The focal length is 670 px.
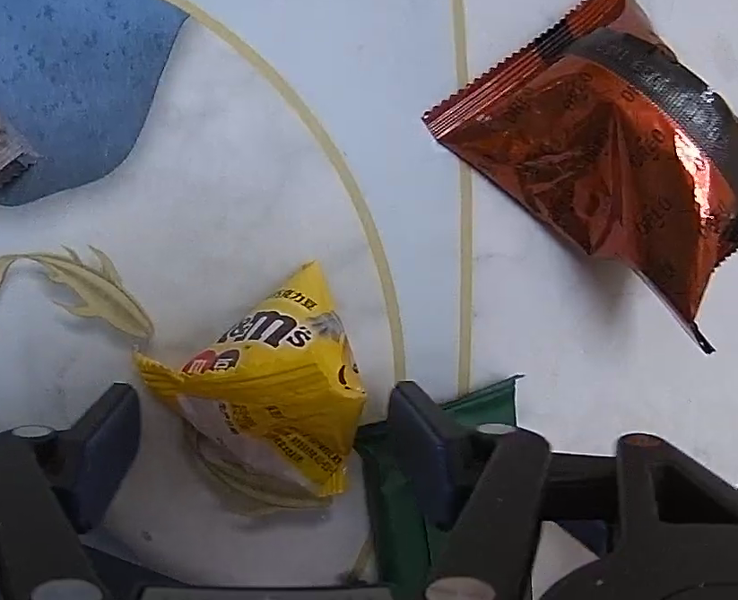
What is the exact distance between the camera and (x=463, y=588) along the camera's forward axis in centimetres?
6.6

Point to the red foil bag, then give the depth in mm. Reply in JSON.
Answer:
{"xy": [613, 152], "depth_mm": 171}

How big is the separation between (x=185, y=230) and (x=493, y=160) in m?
0.09

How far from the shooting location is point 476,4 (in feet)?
0.65

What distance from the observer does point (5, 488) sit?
7.8 cm

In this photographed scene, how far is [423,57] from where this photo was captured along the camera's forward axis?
193 mm

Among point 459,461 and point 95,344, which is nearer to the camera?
point 459,461

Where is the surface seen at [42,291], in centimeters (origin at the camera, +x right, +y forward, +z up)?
(-8.3, 15.7, 0.1)

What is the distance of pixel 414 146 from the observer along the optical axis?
19.2 centimetres

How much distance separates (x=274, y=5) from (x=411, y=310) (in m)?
0.10

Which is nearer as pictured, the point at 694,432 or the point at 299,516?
the point at 299,516

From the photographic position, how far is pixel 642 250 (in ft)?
0.58

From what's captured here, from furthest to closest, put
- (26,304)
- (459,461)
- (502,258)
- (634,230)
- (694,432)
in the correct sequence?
1. (694,432)
2. (502,258)
3. (634,230)
4. (26,304)
5. (459,461)

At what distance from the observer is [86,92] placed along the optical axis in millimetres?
159

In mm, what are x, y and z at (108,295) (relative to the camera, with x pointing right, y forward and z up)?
(-66, 163, 1)

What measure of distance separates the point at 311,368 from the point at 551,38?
126 millimetres

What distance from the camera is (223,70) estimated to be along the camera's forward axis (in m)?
0.17

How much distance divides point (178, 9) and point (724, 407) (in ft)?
0.80
